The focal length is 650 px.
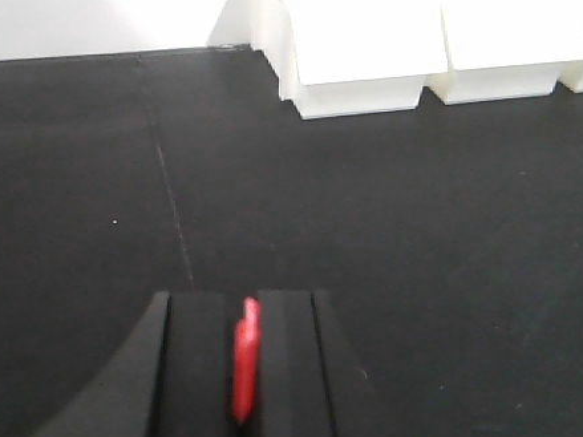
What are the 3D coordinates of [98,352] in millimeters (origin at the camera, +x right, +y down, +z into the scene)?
(-123, 86, 418)

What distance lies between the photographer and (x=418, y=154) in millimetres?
636

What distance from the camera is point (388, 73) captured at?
0.650 meters

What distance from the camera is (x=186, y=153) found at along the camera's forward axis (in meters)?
0.613

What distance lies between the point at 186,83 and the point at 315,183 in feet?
0.765

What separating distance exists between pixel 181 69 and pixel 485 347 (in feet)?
1.554

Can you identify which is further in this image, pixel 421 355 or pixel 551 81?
pixel 551 81

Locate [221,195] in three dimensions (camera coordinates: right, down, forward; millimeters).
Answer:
(-61, -19, 562)

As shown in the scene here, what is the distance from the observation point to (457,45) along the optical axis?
671mm

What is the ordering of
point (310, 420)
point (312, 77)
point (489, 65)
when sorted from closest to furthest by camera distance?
1. point (310, 420)
2. point (312, 77)
3. point (489, 65)

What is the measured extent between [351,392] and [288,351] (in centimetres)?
1.2

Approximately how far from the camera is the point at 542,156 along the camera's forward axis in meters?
0.646

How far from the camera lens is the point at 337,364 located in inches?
3.81

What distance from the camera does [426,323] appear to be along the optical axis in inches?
18.24

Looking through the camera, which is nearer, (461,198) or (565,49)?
(461,198)

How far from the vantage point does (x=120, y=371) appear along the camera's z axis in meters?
0.091

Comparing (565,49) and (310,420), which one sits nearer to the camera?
(310,420)

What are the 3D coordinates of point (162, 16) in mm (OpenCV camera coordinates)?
(-157, -246, 775)

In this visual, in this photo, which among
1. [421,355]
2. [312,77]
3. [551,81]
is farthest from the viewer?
[551,81]

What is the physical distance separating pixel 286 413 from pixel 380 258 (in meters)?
0.432

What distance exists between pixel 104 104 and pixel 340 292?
0.354m

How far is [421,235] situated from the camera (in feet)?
1.766

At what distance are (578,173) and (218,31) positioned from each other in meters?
0.443
